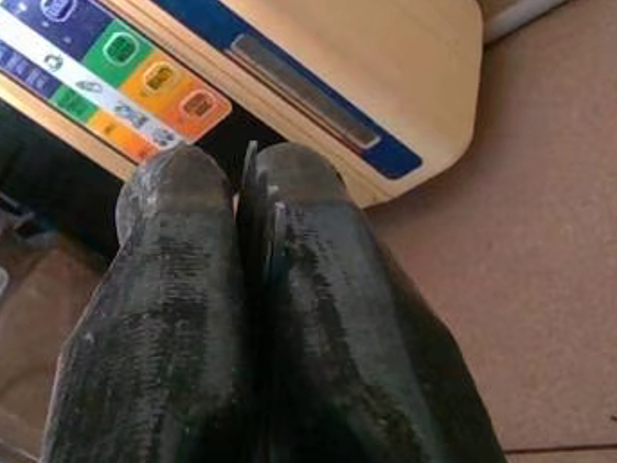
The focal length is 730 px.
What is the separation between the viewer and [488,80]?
34.7 centimetres

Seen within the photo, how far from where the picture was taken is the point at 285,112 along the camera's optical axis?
282 mm

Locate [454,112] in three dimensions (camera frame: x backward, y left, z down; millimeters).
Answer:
(-293, -57, -48)

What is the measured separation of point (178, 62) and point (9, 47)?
0.08 metres

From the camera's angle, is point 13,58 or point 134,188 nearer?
point 134,188

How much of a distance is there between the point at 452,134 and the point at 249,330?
237 millimetres

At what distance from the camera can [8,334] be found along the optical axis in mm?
359

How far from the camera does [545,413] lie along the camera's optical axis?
0.758ft

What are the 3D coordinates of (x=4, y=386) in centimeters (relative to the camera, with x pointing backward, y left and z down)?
(-35.6, 15.5, 7.9)

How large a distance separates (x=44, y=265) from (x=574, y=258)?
26.4cm

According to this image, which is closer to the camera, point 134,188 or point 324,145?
point 134,188

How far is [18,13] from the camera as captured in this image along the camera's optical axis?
0.878ft

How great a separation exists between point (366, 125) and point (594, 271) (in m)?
0.09

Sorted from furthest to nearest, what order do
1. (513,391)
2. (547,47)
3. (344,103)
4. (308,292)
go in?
(547,47), (344,103), (513,391), (308,292)

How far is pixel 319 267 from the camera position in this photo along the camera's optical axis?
0.07m

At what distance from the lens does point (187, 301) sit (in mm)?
63

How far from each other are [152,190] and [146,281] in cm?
1.9

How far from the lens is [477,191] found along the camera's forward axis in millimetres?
310

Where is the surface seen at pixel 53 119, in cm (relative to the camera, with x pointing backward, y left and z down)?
(-31.6, 11.8, -5.1)

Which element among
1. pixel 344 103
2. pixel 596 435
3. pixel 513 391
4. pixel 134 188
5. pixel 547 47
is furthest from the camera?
pixel 547 47

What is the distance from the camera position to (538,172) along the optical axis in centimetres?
28.9

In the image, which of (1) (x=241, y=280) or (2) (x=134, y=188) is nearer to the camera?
(1) (x=241, y=280)

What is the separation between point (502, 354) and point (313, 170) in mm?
187
